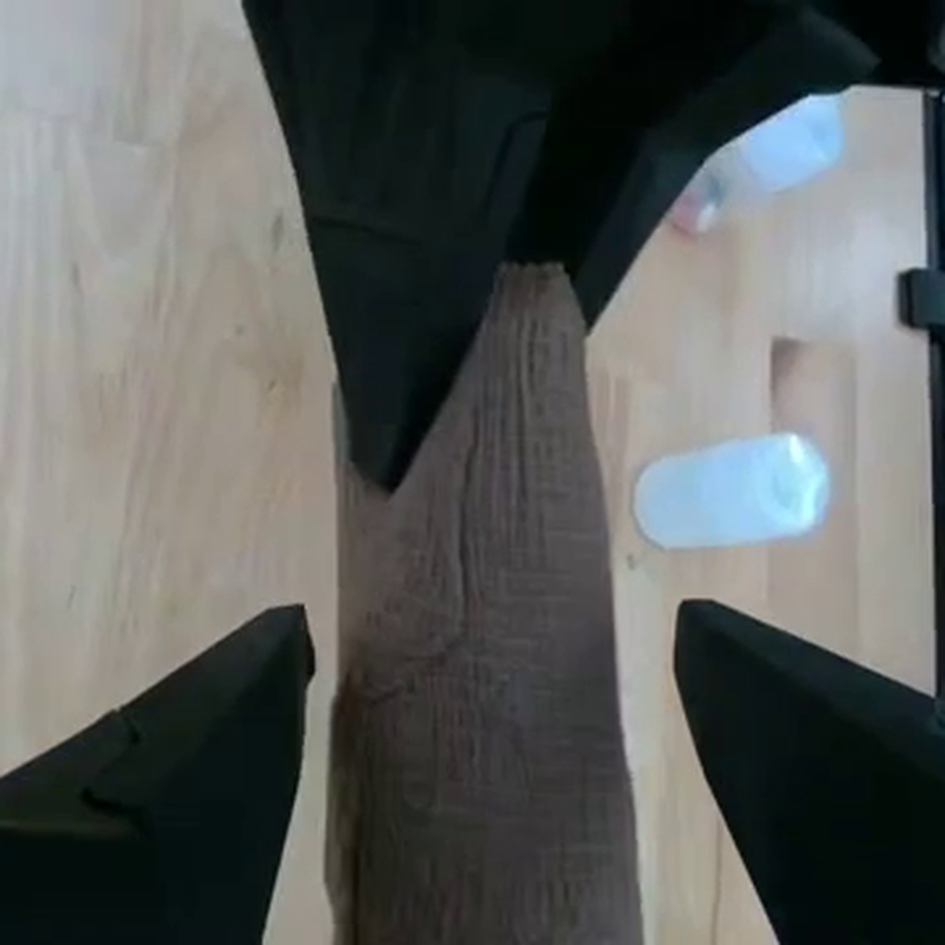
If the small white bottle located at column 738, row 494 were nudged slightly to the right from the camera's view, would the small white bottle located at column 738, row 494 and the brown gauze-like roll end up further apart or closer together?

further apart

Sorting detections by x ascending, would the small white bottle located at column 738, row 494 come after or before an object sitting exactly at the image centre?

after

